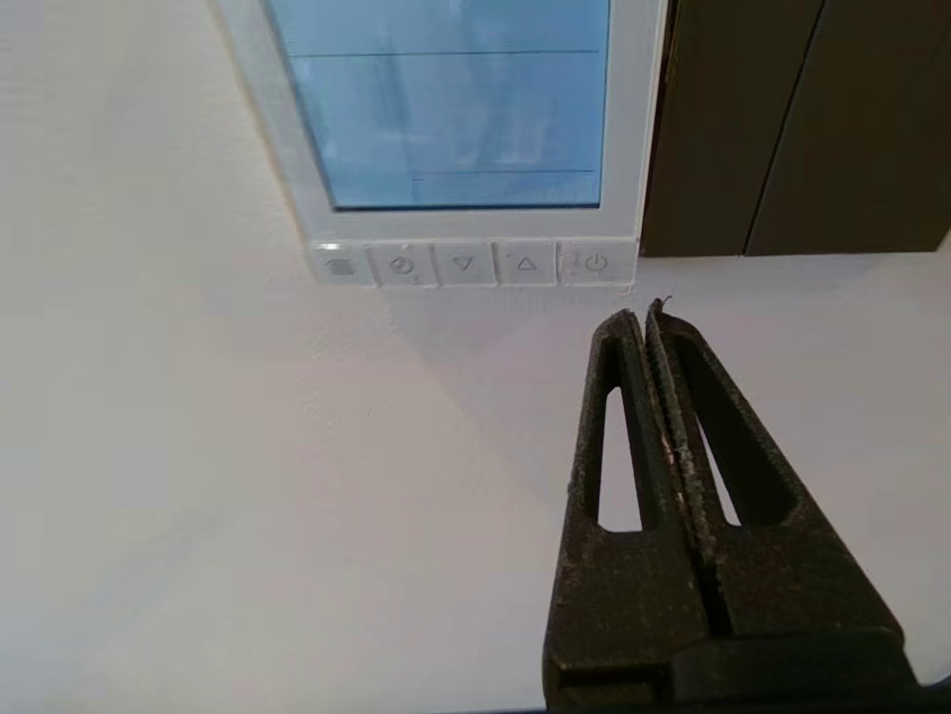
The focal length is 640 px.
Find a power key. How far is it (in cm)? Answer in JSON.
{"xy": [595, 265], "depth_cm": 16.4}
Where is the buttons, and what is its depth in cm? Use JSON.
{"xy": [475, 265], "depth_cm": 16.5}
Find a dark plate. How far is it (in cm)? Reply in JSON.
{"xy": [758, 130], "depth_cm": 14.3}
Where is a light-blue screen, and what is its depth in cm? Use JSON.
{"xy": [451, 99], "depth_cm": 13.2}
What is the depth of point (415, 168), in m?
0.143
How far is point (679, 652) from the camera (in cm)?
6.8
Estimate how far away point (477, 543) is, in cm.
33.4
